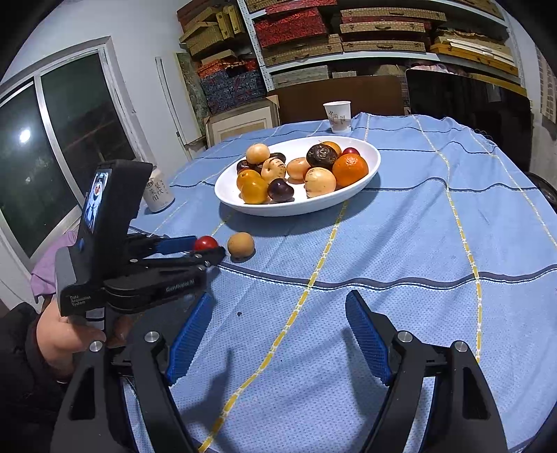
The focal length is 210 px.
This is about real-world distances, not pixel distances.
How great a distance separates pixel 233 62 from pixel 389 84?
4.281 ft

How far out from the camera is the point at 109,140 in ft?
3.193

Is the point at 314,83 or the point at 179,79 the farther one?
the point at 179,79

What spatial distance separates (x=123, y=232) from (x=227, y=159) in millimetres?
483

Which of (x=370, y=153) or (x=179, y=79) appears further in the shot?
(x=179, y=79)

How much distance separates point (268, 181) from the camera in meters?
0.310

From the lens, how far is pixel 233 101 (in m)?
1.429

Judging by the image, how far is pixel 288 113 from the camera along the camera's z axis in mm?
1275

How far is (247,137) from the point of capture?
694 mm

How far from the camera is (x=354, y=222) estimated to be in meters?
0.228

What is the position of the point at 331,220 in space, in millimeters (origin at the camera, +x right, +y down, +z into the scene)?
(59, -19, 239)

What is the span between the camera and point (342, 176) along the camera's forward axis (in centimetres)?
24.0

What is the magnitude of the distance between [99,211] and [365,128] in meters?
0.592

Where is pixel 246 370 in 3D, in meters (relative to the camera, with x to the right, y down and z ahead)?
(-0.024, 0.096, 0.133)

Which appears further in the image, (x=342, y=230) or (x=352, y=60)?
(x=352, y=60)

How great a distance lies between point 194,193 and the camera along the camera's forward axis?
1.331 feet

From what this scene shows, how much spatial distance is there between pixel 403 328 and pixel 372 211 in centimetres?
14.6

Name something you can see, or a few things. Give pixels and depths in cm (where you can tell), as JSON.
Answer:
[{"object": "dark window", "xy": [52, 146]}, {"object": "plate", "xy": [295, 206], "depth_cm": 21.9}]
